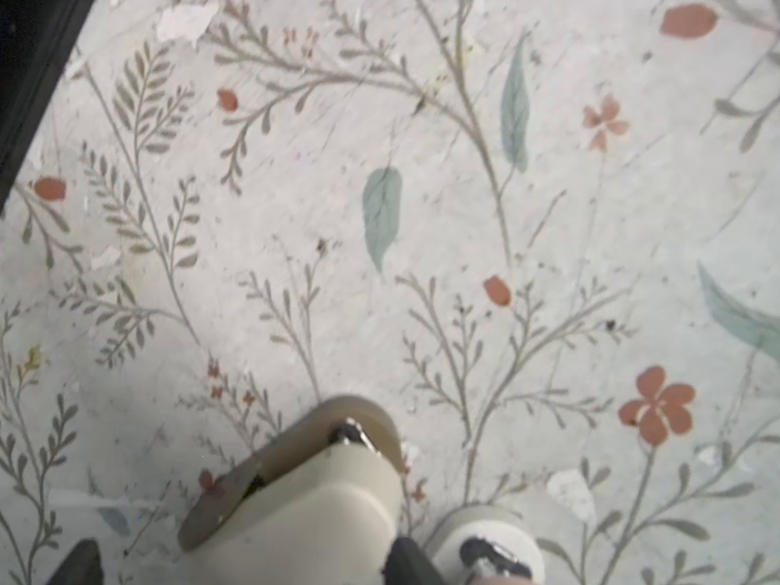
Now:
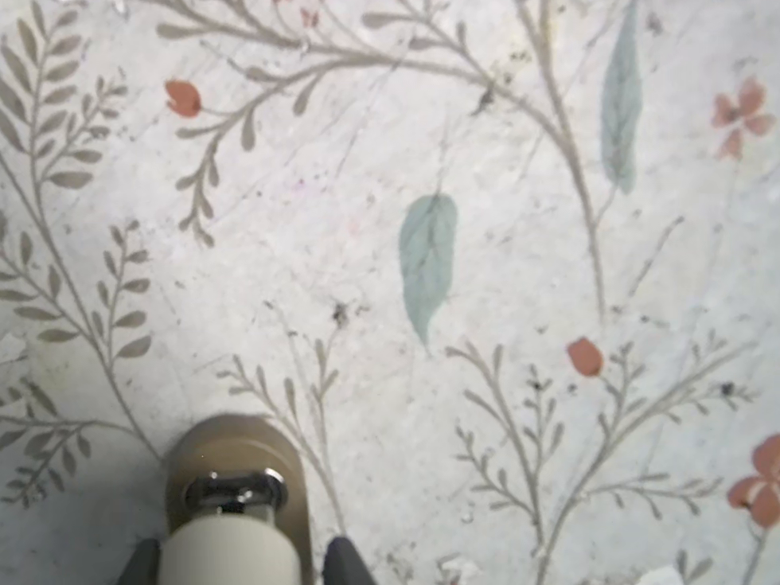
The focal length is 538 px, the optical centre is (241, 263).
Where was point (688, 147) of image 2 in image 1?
[566, 141]
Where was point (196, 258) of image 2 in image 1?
[229, 202]
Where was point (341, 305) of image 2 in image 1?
[323, 240]
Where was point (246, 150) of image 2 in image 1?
[264, 133]
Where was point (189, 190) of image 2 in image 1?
[227, 158]
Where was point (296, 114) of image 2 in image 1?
[296, 112]
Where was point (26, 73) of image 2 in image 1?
[137, 83]
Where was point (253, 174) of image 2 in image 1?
[268, 149]
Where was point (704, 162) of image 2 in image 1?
[579, 152]
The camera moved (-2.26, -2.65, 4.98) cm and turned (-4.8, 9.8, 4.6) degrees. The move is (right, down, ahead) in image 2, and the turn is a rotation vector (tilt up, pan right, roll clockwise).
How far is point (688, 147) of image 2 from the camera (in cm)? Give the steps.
Same point in image 1: (566, 141)
Lens distortion: small
With the camera's turn undone = (566, 141) rotated by (4.8, -9.8, -4.6) degrees = (445, 84)
Parallax in x = 445 - 688 = -243 px
Pixels from centre = 445 - 241 = 204 px
Depth = (focal length * move right - pixels from centre * move ahead) / parallax = (538 * (-2.26) - 204 * 4.98) / (-243) = (-1215.88 - 1015.92) / (-243) = -2231.8 / (-243) = 9.2 cm
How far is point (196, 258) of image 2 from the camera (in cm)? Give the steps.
Same point in image 1: (229, 202)
Lens distortion: small
With the camera's turn undone = (229, 202) rotated by (4.8, -9.8, -4.6) degrees = (128, 159)
Parallax in y = 159 - 258 = -99 px
Pixels from centre = 159 - 263 = -104 px
Depth = (focal length * move down - pixels from centre * move ahead) / parallax = (538 * (-2.65) - (-104) * 4.98) / (-99) = (-1425.7 - (-517.92)) / (-99) = -907.78 / (-99) = 9.2 cm
